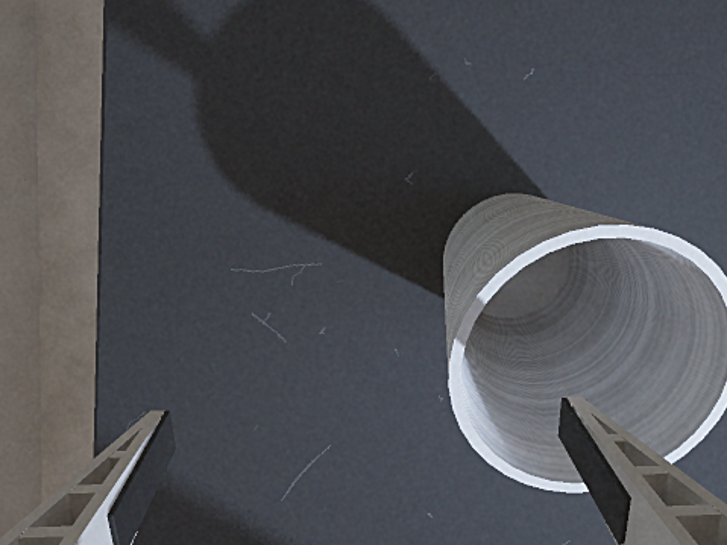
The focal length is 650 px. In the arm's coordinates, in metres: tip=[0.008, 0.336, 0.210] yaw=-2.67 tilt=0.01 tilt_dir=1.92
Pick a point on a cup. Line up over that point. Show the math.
Cup: pixel (582, 333)
Spot straight below the gripper: (361, 268)
Offset right in the image ≈ 0.077 m
Offset up in the image ≈ -0.017 m
Image right, in the arm's axes = (cos(yaw), sin(yaw)) = (cos(-2.67), sin(-2.67)) = (-0.891, -0.454)
Image up, in the arm's axes = (-sin(yaw), cos(yaw)) = (0.454, -0.891)
Move = offset right * image right + offset up * image up = 0.077 * (-0.891, -0.454) + (-0.017) * (0.454, -0.891) = (-0.076, -0.020) m
Goal = tip + move = (0.008, 0.336) + (-0.076, -0.020) = (-0.068, 0.316) m
Distance to move = sqrt((-0.076)^2 + (-0.020)^2) = 0.079 m
Lined up to begin with (within 0.02 m)? 0.079 >= 0.02, so no
